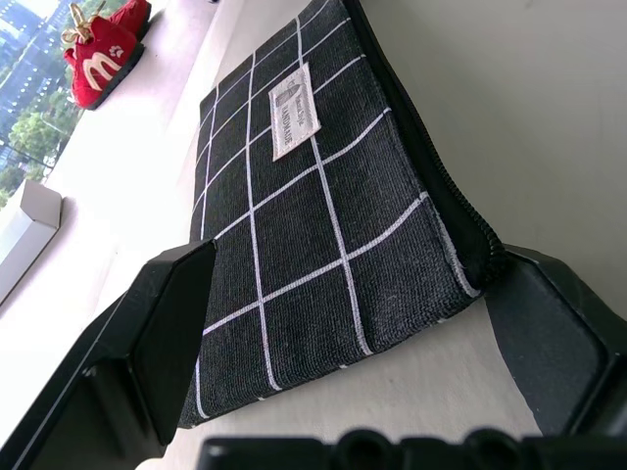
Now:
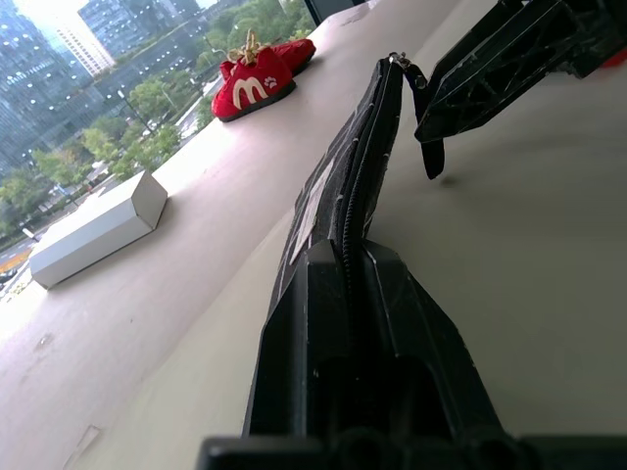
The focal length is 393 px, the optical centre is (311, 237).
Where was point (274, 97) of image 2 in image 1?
[128, 65]
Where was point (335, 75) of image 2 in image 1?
[174, 21]
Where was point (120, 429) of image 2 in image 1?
hidden
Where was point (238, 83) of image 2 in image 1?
[86, 64]
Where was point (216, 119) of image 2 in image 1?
[85, 112]
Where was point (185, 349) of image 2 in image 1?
[107, 297]
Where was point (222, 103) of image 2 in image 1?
[81, 91]
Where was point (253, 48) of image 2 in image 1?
[83, 22]
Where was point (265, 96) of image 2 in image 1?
[118, 67]
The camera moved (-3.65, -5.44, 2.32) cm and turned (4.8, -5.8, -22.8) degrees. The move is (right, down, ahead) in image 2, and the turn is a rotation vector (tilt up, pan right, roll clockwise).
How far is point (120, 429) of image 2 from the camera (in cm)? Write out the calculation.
Same point in image 1: hidden, so can't triangulate
Estimated depth ≈ 20.3 cm
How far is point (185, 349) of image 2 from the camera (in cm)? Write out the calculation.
Same point in image 1: (107, 297)
Lens distortion: small
Without the rotation = (107, 297) rotated by (-4.8, 5.8, 22.8) degrees = (140, 253)
Disparity in y = 253 − 349 = -96 px
Pixels from centre = 253 − 237 = 16 px
Depth = (focal length × move down − pixels from centre × move ahead) / disparity = (393 × (-5.44) − 16 × 2.32) / (-96) = (-2137.92 − 37.12) / (-96) = -2175.04 / (-96) = 22.7 cm
